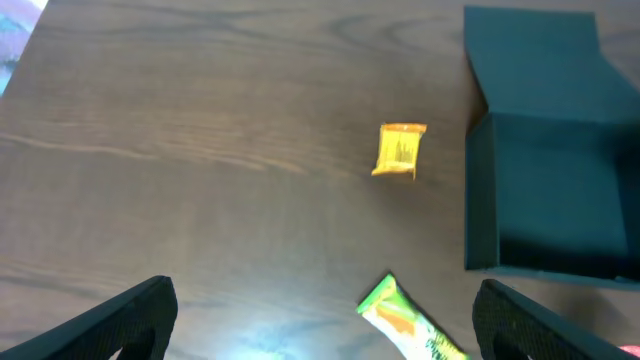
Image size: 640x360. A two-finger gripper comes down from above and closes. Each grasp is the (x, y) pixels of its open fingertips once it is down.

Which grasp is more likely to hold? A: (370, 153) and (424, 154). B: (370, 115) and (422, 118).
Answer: A

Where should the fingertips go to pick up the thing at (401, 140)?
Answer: [[371, 146], [421, 156]]

